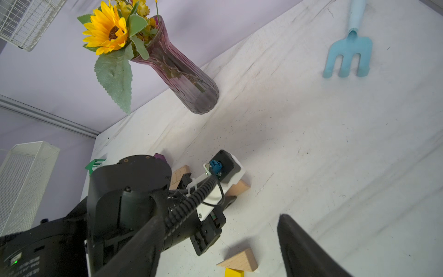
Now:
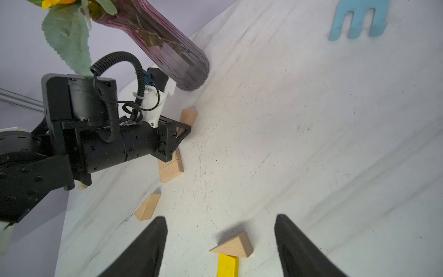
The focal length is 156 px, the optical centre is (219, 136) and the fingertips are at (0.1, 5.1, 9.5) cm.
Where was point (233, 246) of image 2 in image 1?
[239, 260]
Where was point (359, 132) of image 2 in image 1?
[351, 157]
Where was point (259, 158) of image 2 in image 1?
[263, 178]
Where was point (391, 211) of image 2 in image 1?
[383, 231]
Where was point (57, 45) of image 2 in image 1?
[105, 83]
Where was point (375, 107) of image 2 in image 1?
[364, 136]
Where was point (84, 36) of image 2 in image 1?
[128, 79]
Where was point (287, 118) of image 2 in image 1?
[288, 142]
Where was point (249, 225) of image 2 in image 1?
[254, 241]
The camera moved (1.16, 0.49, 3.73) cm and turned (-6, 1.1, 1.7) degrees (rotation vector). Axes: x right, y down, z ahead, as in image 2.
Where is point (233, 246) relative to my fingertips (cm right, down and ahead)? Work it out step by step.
Same point in image 1: (239, 260)
Lens distortion: small, but non-square pixels can throw off triangulation
Estimated depth ≈ 23.7 cm
Right of the camera ≈ 2.3 cm
Down from the camera ≈ 15.7 cm
Offset = (right, down, depth) − fingertips = (2.3, 15.7, 23.7) − (0.1, 5.1, 9.5) = (2.2, 10.6, 14.2) cm
Between the fingers? no
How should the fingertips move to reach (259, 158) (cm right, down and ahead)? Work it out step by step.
Same point in image 1: (263, 178)
Lens distortion: small
With the camera's turn undone = (263, 178) rotated by (6, -1.1, -1.7) degrees = (260, 159)
Disparity in x = 260 − 259 = 1 px, too small to triangulate
Estimated depth ≈ 28.1 cm
Right of the camera ≈ 7.4 cm
Down from the camera ≈ 3.8 cm
Offset = (right, down, depth) − fingertips = (7.4, 3.8, 28.1) − (0.1, 5.1, 9.5) = (7.3, -1.3, 18.6) cm
Between the fingers? no
